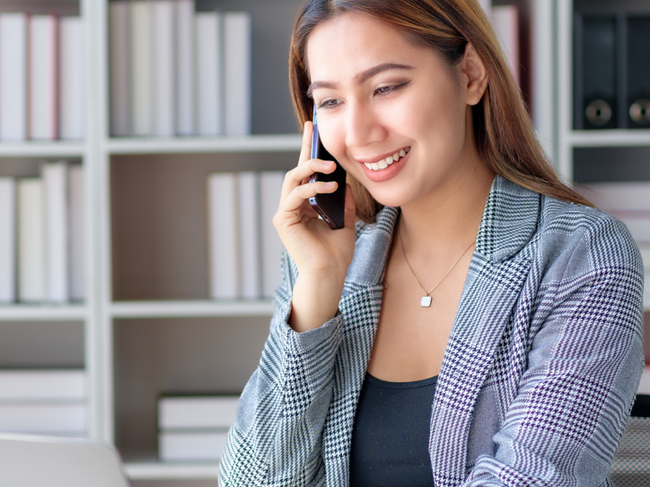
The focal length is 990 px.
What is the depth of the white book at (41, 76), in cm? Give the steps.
Edge pixels: (43, 14), (43, 139)
Real span ≈ 28.0 cm
Span in the image = 139 - 14 = 125 px
Distance from the camera = focal length × real span / span in the image = 990 × 28.0 / 125 = 221.8 cm
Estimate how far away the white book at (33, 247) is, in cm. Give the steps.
Edge pixels: (30, 178), (32, 302)
Real span ≈ 28.4 cm
Span in the image = √((32 - 30)² + (302 - 178)²) = 124 px
Distance from the camera = focal length × real span / span in the image = 990 × 28.4 / 124 = 226.7 cm
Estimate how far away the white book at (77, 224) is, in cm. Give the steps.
Edge pixels: (77, 164), (76, 301)
Real span ≈ 31.3 cm
Span in the image = √((77 - 76)² + (301 - 164)²) = 137 px
Distance from the camera = focal length × real span / span in the image = 990 × 31.3 / 137 = 226.2 cm
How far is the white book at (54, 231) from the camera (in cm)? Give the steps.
Edge pixels: (55, 163), (57, 302)
Real span ≈ 31.6 cm
Span in the image = √((57 - 55)² + (302 - 163)²) = 139 px
Distance from the camera = focal length × real span / span in the image = 990 × 31.6 / 139 = 225.1 cm
